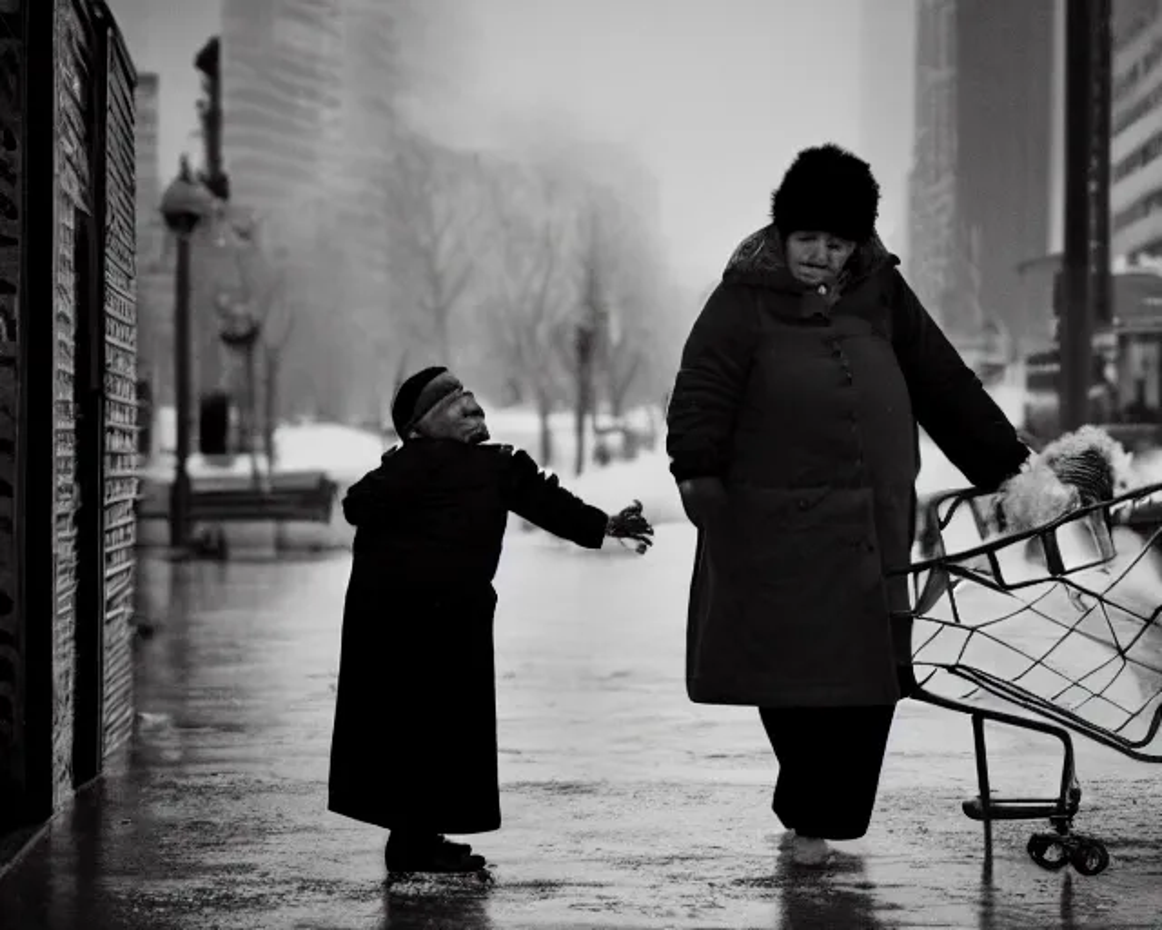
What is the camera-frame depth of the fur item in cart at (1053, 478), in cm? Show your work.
Opposite edges: (994, 510), (1129, 458)
Real span parallel to the image plane: about 35.1 cm
Apparent span = sqrt((1129 - 994)^2 + (510 - 458)^2) = 145 px
Focal length: about 2350 px
Depth = focal length * real span / apparent span = 2350 * 35.1 / 145 = 568.9 cm
